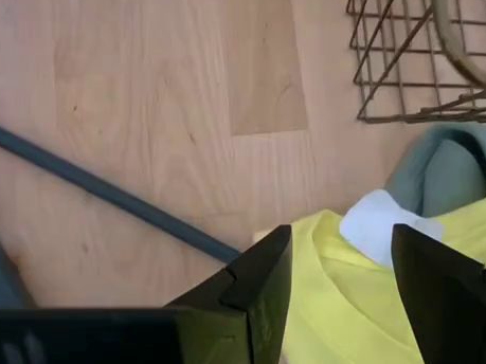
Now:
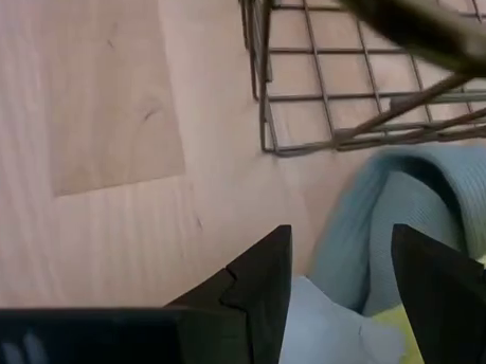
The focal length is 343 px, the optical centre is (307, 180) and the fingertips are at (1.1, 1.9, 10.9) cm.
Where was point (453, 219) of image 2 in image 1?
[483, 174]
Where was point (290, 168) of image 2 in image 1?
[373, 131]
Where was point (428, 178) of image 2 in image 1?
[468, 145]
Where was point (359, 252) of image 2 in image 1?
[416, 190]
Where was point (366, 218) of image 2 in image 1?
[422, 169]
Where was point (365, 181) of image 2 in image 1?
[424, 144]
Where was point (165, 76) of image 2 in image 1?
[297, 63]
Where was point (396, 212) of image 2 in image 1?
[443, 166]
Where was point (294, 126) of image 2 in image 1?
[378, 102]
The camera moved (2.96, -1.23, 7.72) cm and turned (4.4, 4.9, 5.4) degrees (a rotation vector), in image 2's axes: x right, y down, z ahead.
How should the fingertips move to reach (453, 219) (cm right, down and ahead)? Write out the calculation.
In image 1: (483, 174)
Lens distortion: small
Corrected for the turn = (483, 174) rotated by (-4.4, -4.9, -5.4) degrees = (447, 185)
Disparity in y = 185 - 219 = -34 px
Pixels from centre = 185 - 180 = 5 px
Depth = (focal length * move down - pixels from centre * move ahead) / disparity = (343 * (-1.23) - 5 * 7.72) / (-34) = (-421.89 - 38.6) / (-34) = -460.49 / (-34) = 13.5 cm
Right of the camera = (x - centre x) * depth / focal length = (453 - 307) * 13.5 / 343 = 5.7 cm
Down from the camera = (y - centre y) * depth / focal length = (219 - 180) * 13.5 / 343 = 1.5 cm
Offset = (right, down, depth) - fingertips = (5.7, 1.5, 13.5) - (1.1, 1.9, 10.9) = (4.6, -0.4, 2.6) cm
Would the fingertips close on that exact spot? no
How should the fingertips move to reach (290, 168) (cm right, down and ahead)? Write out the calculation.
In image 1: (373, 131)
Lens distortion: small
Corrected for the turn = (373, 131) rotated by (-4.4, -4.9, -5.4) degrees = (339, 154)
Disparity in x = 339 - 290 = 49 px
Pixels from centre = 339 - 307 = 32 px
Depth = (focal length * move right - pixels from centre * move ahead) / disparity = (343 * 2.96 - 32 * 7.72) / 49 = (1015.28 - 247.04) / 49 = 768.24 / 49 = 15.7 cm
Right of the camera = (x - centre x) * depth / focal length = (290 - 307) * 15.7 / 343 = -0.8 cm
Down from the camera = (y - centre y) * depth / focal length = (168 - 180) * 15.7 / 343 = -0.5 cm
Offset = (right, down, depth) - fingertips = (-0.8, -0.5, 15.7) - (1.1, 1.9, 10.9) = (-1.9, -2.4, 4.8) cm
Would the fingertips close on that exact spot? no
